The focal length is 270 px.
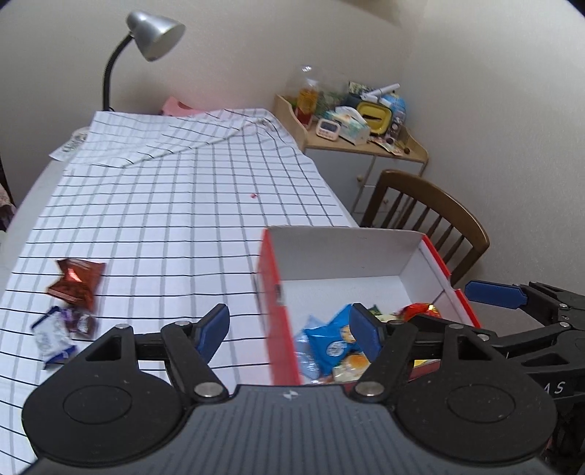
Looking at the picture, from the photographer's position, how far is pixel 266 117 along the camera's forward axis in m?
0.875

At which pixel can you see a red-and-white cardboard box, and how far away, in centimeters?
[342,251], 42.7 centimeters

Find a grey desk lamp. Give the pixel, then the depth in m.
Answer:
[146,40], 0.489 m

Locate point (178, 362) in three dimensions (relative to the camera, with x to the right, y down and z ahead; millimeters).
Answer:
(-33, 35, 71)

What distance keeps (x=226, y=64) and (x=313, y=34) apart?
0.369m

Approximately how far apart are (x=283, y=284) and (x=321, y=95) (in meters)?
0.867

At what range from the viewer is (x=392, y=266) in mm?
483

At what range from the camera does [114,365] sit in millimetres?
60

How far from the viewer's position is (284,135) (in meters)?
0.856

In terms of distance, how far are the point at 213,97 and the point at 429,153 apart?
3.068ft

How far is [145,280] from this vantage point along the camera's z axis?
0.381 metres

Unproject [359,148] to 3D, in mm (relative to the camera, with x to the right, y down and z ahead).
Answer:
(250, -341, 925)

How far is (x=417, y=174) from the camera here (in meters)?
1.097

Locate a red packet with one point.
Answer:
(420, 310)

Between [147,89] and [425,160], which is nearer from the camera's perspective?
[147,89]

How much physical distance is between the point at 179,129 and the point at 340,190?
62.0 cm

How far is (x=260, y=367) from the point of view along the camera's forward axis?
1.074 feet

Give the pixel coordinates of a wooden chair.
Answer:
(440, 200)

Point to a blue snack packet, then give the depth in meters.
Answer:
(331,337), 0.326 meters

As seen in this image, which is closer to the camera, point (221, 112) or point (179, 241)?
point (179, 241)

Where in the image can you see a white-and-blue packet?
(49, 337)

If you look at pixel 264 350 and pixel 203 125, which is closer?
pixel 264 350

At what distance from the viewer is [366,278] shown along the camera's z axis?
485 millimetres
